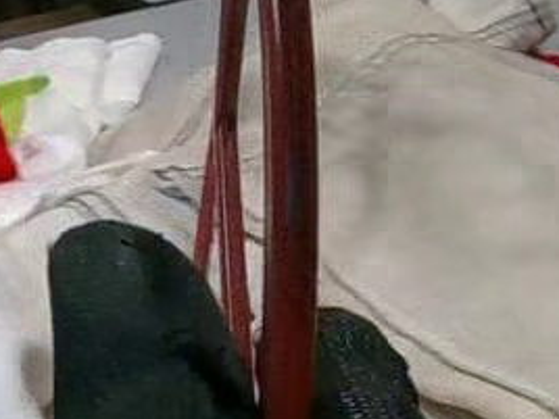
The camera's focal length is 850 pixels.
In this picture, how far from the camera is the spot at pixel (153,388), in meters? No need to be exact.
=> About 0.07m.
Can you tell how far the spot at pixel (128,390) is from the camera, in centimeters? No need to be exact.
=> Roughly 7cm from the viewpoint.
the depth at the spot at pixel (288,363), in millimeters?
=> 70mm or so.
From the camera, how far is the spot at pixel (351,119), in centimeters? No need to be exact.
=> Close to 28cm.
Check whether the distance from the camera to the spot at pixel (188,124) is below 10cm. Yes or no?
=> no
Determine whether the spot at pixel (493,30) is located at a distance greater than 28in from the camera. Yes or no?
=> no
